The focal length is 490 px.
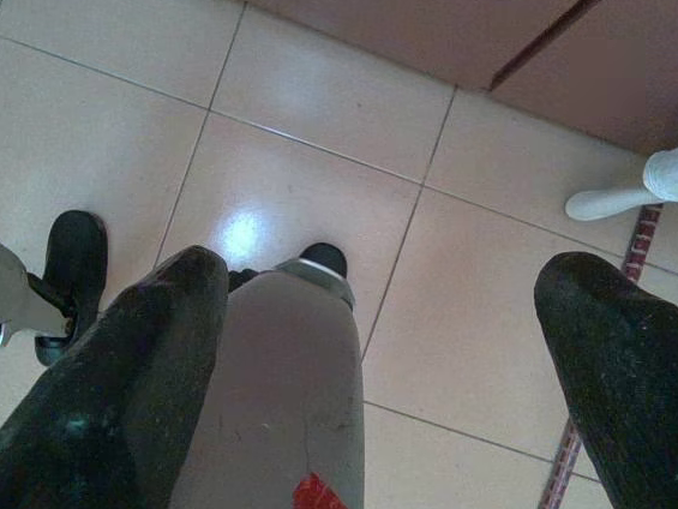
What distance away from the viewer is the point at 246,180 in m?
0.632

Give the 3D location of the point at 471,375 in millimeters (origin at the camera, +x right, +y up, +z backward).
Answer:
(180, -163, -661)

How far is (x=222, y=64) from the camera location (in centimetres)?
61.7

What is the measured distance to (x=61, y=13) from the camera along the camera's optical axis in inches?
23.82

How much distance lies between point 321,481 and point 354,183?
55.0cm

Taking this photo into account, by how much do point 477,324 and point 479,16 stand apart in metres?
0.386

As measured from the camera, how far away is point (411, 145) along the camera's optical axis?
638 mm

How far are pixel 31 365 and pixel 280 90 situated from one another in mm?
490

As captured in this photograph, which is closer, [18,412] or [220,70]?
[18,412]

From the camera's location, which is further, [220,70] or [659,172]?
[220,70]

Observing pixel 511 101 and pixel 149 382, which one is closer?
pixel 149 382

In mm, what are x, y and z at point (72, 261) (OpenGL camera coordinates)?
(-337, -8, -610)

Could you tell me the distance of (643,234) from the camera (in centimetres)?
65.9

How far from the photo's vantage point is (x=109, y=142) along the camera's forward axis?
0.618 metres

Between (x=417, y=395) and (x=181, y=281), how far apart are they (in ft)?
2.044

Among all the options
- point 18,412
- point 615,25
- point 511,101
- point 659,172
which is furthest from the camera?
point 511,101

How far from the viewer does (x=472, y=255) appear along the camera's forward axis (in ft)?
2.140

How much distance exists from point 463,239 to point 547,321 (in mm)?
569

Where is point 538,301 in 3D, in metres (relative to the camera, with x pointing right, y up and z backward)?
(0.042, -0.010, -0.102)

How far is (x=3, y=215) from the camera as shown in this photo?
0.614m

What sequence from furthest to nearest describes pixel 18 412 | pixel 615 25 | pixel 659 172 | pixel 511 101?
pixel 511 101 → pixel 659 172 → pixel 615 25 → pixel 18 412

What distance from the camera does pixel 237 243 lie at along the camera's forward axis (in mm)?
640

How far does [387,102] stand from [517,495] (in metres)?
0.564
